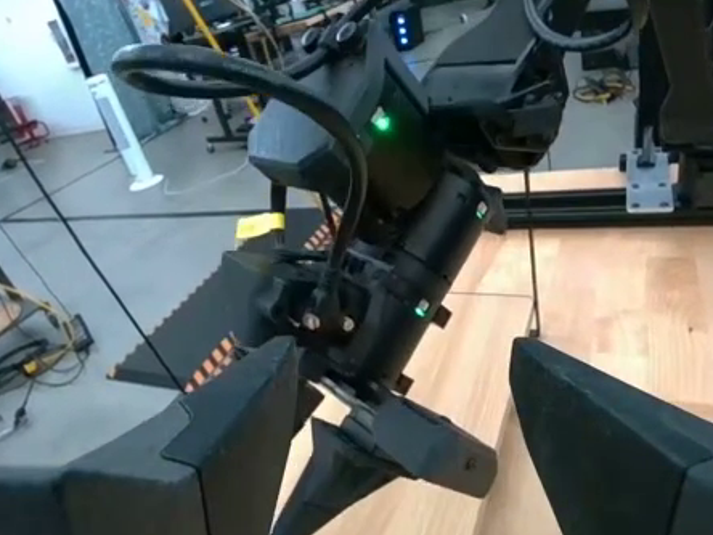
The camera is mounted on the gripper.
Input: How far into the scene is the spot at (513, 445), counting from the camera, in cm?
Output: about 41.3 centimetres
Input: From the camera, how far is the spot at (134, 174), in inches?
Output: about 177.6 inches
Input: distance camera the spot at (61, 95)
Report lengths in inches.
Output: about 217.6 inches
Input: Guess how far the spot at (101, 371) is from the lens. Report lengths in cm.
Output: about 216.5 centimetres
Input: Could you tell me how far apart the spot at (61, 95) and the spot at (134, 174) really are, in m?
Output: about 1.891 metres
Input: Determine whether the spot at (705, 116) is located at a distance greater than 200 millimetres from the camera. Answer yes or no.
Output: yes
